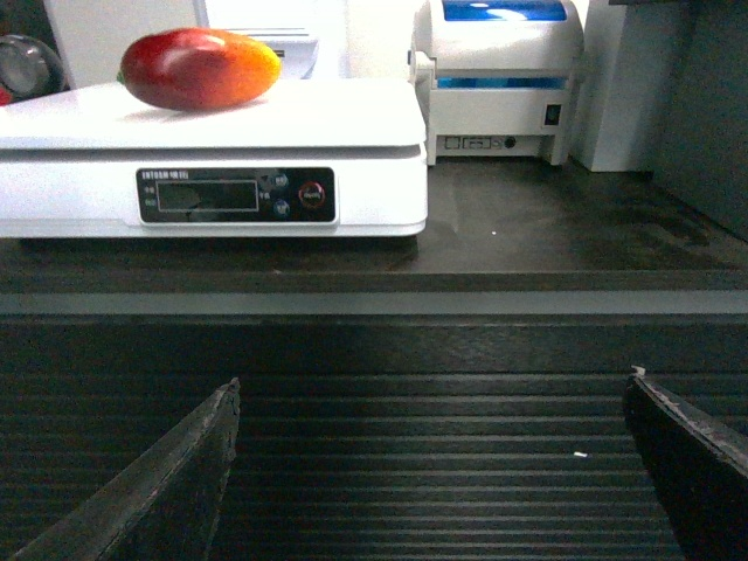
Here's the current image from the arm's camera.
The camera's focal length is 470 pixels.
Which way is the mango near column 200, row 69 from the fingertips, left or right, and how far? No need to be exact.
Just about 14 centimeters to the left.
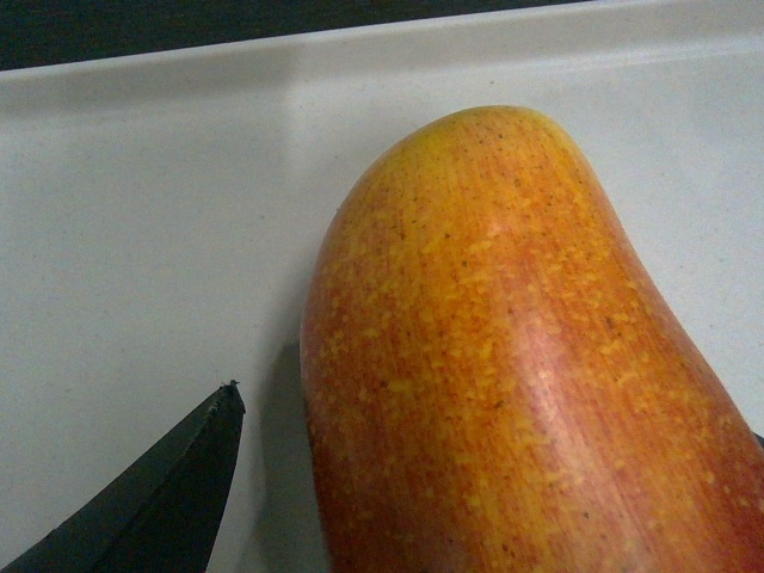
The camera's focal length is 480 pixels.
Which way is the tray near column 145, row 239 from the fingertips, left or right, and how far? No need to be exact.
Just about 7 centimeters to the left.
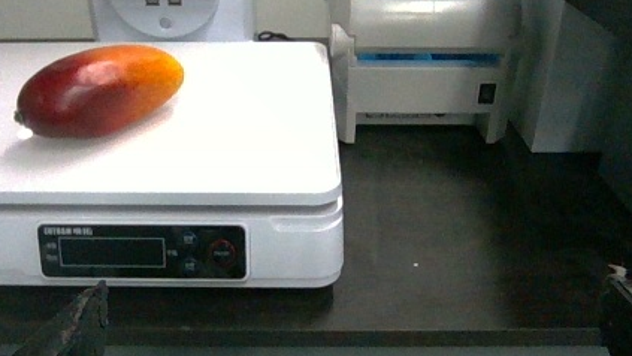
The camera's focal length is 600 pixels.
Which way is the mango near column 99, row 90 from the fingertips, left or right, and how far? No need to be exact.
Just about 14 centimeters to the left.
